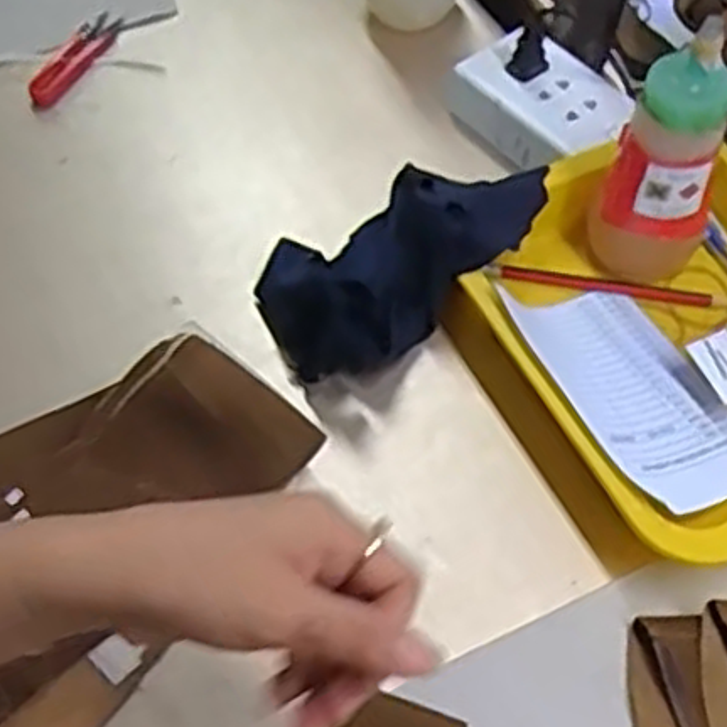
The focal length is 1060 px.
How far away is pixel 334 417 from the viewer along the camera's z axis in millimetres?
578

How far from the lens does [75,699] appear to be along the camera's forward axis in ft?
1.553

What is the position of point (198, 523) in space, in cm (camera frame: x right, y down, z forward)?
(-5.5, 5.4, 35.5)

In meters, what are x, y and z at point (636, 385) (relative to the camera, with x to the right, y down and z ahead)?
(0.147, 0.012, 0.568)

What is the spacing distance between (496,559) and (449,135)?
1.022 ft

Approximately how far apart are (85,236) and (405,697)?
13.46 inches

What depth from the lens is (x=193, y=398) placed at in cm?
50.2

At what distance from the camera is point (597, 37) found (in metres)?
0.699

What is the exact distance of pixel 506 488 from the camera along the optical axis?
0.559 meters

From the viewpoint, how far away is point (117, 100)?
71.5 centimetres

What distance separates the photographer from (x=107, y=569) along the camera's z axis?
0.345 meters

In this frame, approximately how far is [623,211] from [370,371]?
0.167 metres

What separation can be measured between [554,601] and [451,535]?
0.061 metres

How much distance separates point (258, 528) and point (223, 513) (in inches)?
0.62

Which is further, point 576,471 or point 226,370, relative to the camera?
point 576,471

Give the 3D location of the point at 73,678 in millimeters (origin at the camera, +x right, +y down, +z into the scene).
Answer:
(-131, 143, 477)

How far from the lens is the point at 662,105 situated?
53.9cm

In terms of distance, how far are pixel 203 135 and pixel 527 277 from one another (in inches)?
9.20

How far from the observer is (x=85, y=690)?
0.476 meters

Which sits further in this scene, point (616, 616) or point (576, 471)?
point (576, 471)
